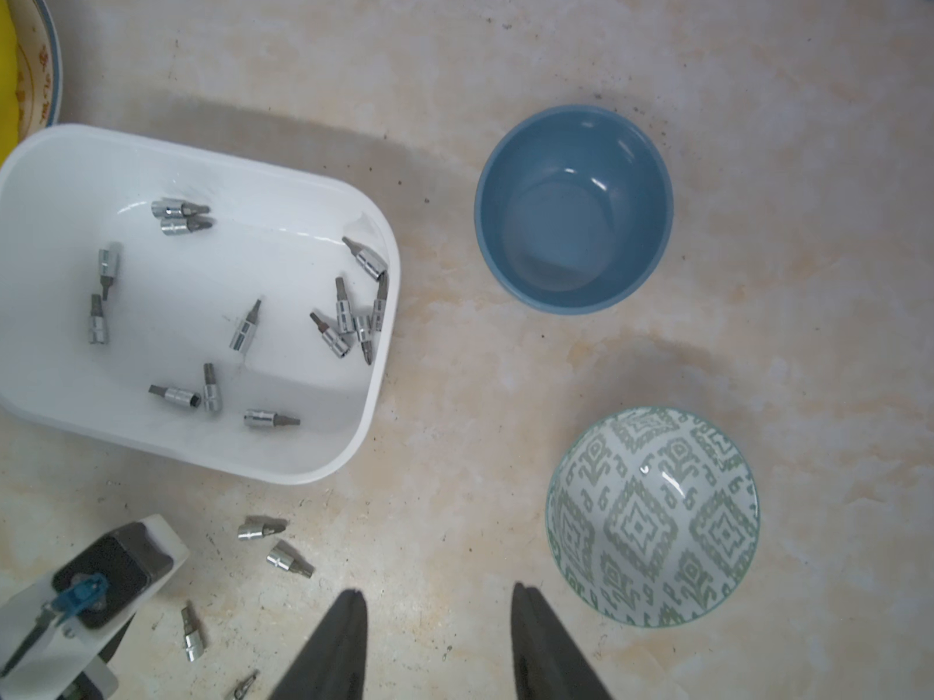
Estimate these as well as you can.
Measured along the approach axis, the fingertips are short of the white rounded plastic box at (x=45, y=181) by 0.194m.
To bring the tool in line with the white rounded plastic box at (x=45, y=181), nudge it left.
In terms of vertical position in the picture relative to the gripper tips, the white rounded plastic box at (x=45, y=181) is further up.
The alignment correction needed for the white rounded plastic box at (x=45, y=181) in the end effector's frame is 0.241m to the left and 0.076m up.
